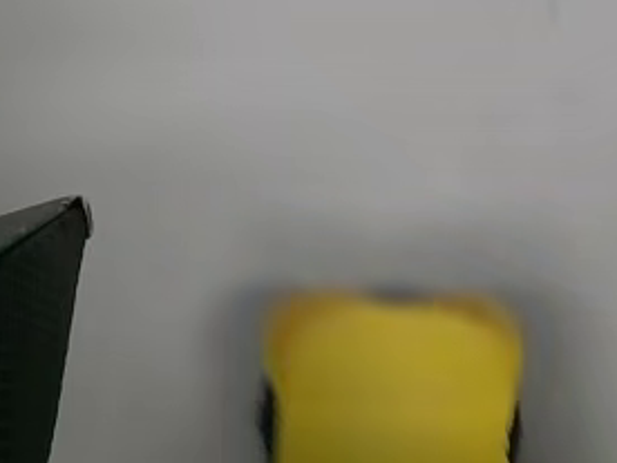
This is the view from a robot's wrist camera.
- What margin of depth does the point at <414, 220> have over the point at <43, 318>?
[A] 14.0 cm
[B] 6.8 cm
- B
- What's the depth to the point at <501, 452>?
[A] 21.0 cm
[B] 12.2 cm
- B
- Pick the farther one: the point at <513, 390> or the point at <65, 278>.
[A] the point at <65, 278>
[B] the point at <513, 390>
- B
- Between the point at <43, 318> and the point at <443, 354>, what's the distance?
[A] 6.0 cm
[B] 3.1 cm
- A
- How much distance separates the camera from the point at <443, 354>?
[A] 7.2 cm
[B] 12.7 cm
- B
